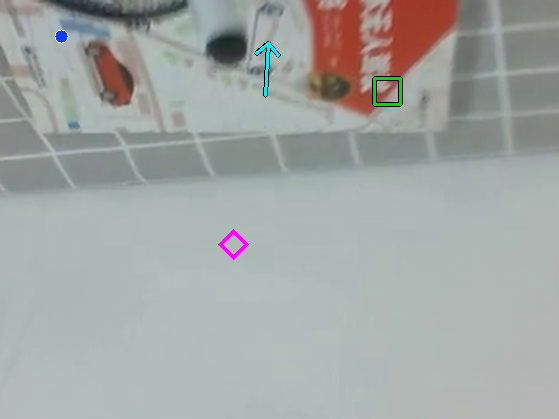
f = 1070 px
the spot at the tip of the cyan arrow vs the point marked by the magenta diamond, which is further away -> point marked by the magenta diamond
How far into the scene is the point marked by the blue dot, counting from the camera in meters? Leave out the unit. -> 0.585
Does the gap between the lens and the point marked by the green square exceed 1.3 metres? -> No.
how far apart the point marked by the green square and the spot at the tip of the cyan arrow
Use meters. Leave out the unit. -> 0.080
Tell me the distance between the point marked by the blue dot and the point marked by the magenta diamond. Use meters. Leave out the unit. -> 0.187
